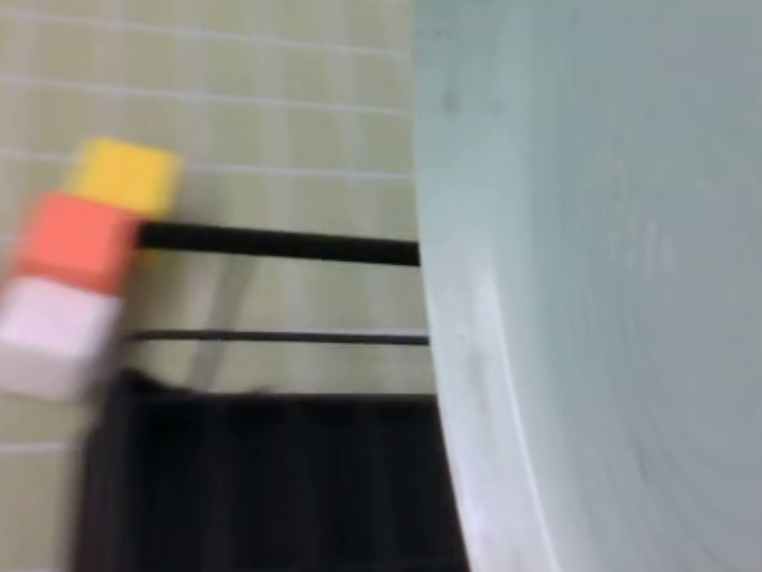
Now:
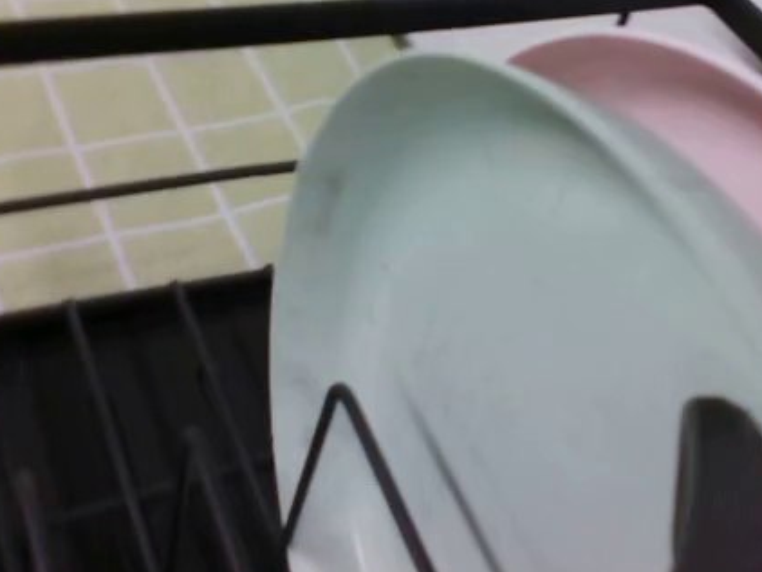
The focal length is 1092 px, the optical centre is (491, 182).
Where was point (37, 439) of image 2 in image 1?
[326, 500]
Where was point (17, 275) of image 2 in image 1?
[319, 356]
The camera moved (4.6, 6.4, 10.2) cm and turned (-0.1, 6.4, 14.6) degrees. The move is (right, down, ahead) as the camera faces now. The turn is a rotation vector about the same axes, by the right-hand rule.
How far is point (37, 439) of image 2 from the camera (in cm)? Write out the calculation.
In image 1: (326, 500)
Lens distortion: small
With the camera's turn undone = (326, 500) rotated by (0.1, -6.4, -14.6) degrees = (288, 552)
Parallax in x = 288 - 37 = 251 px
Pixels from centre = 288 - 491 = -203 px
Depth = (focal length × move right - pixels from centre × move ahead) / parallax = (1092 × 4.6 - (-203) × 10.2) / 251 = (5023.2 - (-2070.6)) / 251 = 7093.8 / 251 = 28.3 cm
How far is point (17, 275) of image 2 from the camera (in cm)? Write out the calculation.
In image 1: (319, 356)
Lens distortion: small
With the camera's turn undone = (319, 356) rotated by (0.1, -6.4, -14.6) degrees = (244, 412)
Parallax in x = 244 - 17 = 227 px
Pixels from centre = 244 - 491 = -247 px
Depth = (focal length × move right - pixels from centre × move ahead) / parallax = (1092 × 4.6 - (-247) × 10.2) / 227 = (5023.2 - (-2519.4)) / 227 = 7542.6 / 227 = 33.2 cm
